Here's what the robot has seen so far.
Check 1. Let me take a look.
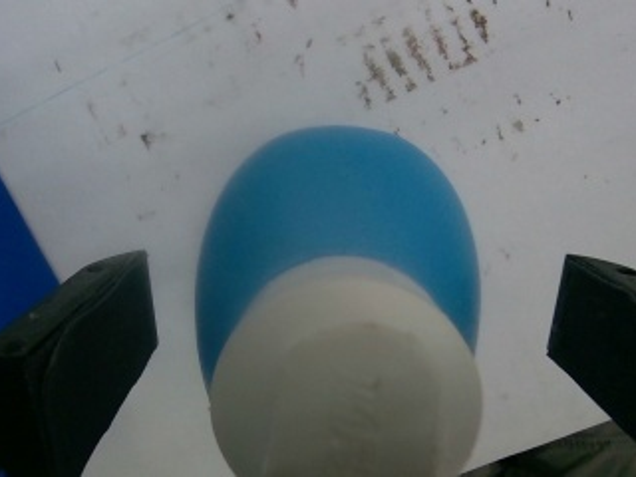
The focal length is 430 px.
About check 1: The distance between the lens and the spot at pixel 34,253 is 23 cm.
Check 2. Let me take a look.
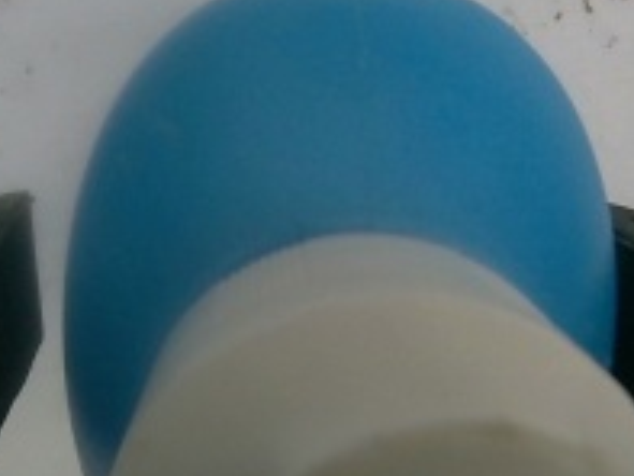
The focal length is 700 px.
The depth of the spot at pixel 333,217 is 7 cm.
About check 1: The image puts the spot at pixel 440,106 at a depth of 23 cm.
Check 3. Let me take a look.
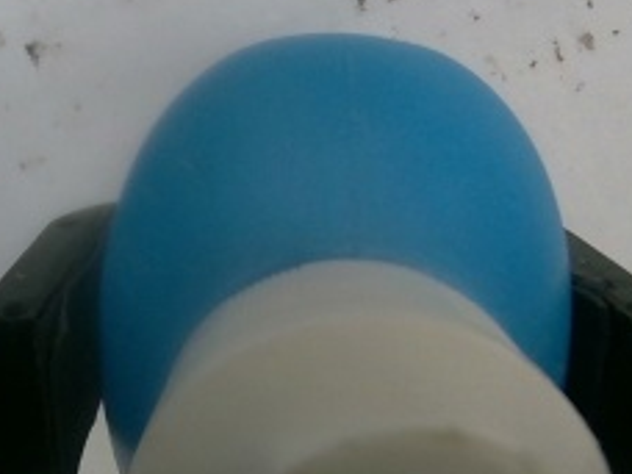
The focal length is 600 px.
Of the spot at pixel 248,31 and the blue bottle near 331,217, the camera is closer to the blue bottle near 331,217.
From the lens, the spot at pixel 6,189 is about 22 cm away.
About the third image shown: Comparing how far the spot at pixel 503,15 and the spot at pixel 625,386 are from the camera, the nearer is the spot at pixel 625,386.
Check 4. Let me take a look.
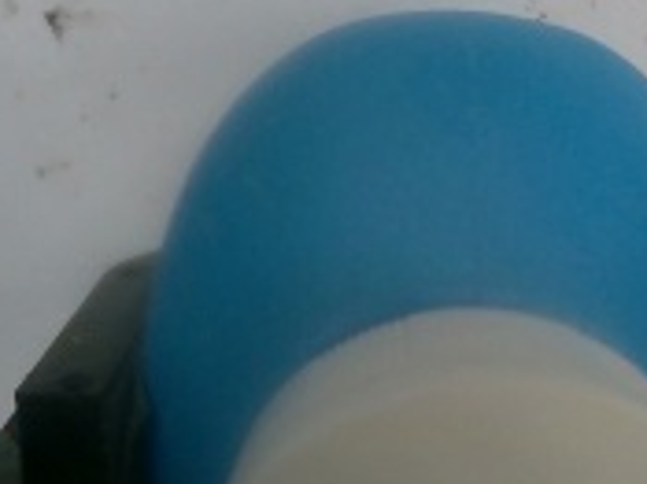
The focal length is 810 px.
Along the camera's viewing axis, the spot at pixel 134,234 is 24 cm out.
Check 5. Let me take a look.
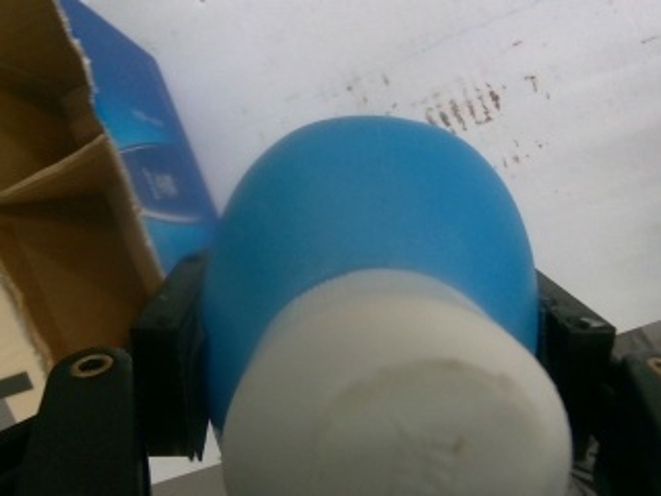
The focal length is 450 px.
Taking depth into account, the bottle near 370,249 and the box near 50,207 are 33 cm apart.
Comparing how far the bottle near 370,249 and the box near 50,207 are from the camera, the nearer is the bottle.
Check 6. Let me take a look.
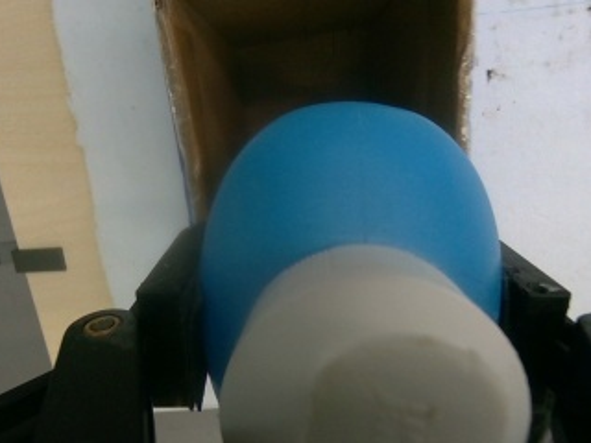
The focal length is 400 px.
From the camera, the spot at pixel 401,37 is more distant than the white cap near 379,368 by 15 cm.
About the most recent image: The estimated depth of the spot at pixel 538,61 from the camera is 28 cm.
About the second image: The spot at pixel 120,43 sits 21 cm from the camera.
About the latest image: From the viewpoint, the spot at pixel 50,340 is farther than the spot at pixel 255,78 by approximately 8 cm.
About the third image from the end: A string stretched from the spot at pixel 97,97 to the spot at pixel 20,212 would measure 4 cm.
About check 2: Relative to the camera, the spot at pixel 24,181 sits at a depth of 22 cm.
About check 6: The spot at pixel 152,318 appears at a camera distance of 7 cm.
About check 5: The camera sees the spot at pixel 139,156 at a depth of 27 cm.
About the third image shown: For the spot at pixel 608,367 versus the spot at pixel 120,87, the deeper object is the spot at pixel 120,87.
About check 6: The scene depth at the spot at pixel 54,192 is 33 cm.
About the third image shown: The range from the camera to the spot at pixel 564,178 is 23 cm.
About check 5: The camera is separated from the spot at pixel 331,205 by 8 cm.
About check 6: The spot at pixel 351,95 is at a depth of 29 cm.
